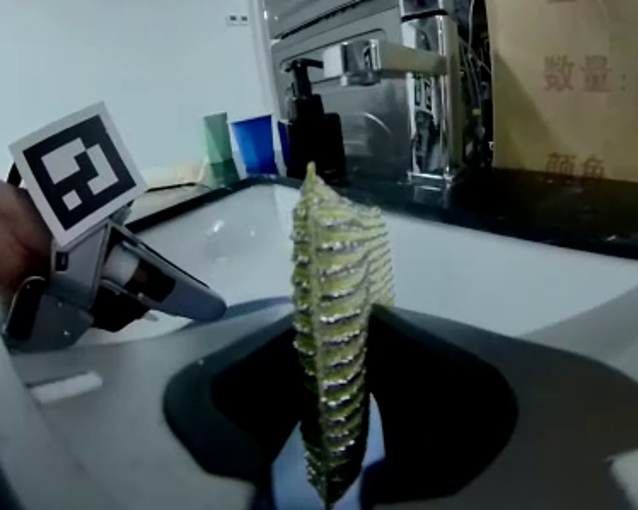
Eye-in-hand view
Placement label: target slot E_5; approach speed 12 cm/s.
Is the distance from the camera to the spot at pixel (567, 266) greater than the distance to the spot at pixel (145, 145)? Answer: no
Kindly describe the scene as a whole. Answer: A wrist-mounted or hand-held camera looks over a dark gripper holding a ridged, yellow-green object above a white basin. To the left, a hand is beside another gripper device fitted with a square black-and-white marker. Behind the basin are a chrome faucet, a black pump bottle, a blue cup and brown cardboard printed with reddish characters.
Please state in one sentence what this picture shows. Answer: The picture shows a ridged yellow-green object held upright in front of a white sink, with a second gripper device bearing a square black-and-white marker on the left.
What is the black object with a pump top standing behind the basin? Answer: It is a pump dispenser bottle.
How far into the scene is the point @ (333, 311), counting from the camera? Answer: 8.3 centimetres
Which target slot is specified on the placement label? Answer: Slot E_5.
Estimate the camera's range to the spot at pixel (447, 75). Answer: 15.5 centimetres
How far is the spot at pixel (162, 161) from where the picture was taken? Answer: 180.4 centimetres
